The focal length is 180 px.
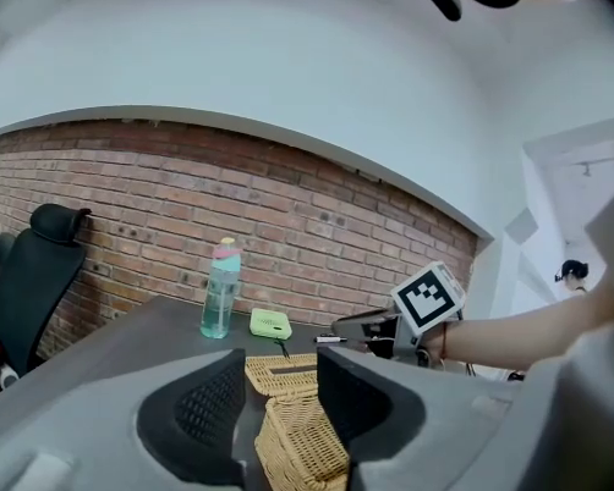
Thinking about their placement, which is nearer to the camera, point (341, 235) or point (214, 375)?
point (214, 375)

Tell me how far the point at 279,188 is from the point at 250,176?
0.123 metres

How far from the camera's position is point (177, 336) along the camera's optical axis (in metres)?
0.370

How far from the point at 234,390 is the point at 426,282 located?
0.224 m

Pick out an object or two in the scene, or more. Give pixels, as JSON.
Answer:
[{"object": "box", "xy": [301, 450]}]

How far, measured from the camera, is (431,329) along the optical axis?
0.661ft

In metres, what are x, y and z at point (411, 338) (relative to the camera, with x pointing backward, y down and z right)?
(-0.197, 0.112, 0.131)

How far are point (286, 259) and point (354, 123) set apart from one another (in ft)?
1.928

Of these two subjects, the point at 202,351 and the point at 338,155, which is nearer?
the point at 202,351

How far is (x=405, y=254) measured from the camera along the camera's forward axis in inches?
34.31

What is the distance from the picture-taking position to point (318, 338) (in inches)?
22.95

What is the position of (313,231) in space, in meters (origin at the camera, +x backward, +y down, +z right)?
(-0.741, -0.057, 0.027)

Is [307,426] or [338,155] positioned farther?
[338,155]

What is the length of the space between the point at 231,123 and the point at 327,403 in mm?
766

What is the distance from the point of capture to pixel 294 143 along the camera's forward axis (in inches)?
25.50

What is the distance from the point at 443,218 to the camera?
0.953 metres

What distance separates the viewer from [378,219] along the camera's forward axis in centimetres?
82.6

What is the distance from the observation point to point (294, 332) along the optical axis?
613 mm
